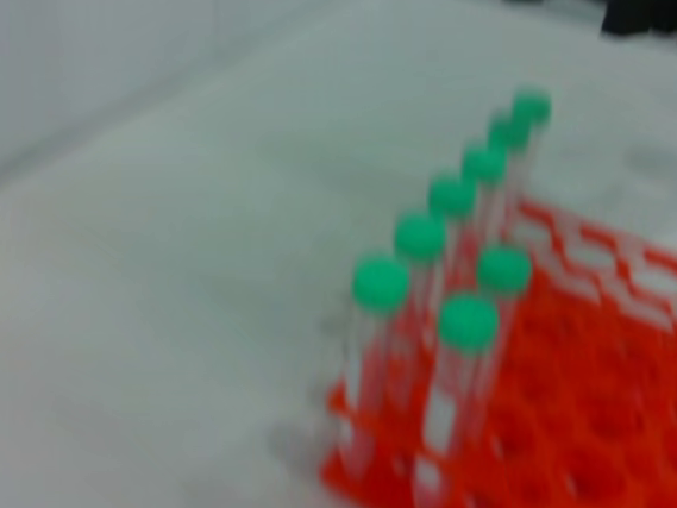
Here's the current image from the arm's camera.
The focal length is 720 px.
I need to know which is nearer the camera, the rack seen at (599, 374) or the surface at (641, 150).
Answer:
rack seen at (599, 374)
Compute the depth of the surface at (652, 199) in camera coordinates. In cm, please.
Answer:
55.0
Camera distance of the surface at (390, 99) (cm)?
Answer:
63.4
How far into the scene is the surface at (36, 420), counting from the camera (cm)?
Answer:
32.9
